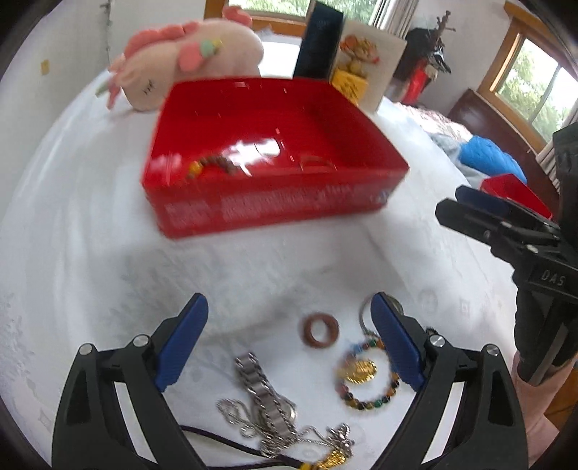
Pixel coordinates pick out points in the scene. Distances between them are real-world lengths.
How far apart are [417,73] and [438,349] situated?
258.1 cm

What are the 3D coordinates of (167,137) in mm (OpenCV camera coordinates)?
(-152, -124, 225)

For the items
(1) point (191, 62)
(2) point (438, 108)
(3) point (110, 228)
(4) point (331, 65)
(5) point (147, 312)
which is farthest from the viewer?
(2) point (438, 108)

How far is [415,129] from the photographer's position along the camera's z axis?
0.450 m

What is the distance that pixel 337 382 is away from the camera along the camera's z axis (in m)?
0.146

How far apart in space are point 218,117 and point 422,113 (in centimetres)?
217.7

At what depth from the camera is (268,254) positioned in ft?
0.642

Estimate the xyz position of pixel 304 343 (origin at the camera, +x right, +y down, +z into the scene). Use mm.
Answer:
(11, 82, 160)

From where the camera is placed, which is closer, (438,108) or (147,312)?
(147,312)

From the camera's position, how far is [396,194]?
277mm

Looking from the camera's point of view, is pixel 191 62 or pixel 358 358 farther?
pixel 191 62

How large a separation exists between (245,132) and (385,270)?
25.8 cm

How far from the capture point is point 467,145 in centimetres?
59.0

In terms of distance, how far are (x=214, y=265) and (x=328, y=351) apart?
0.117 m

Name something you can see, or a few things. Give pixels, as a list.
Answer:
- brown ring (320, 330)
- metal watch band (257, 383)
- multicoloured bead bracelet (364, 383)

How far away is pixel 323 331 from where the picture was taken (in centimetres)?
16.7

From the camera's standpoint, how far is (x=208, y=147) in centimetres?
25.8

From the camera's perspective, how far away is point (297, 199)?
7.41 inches
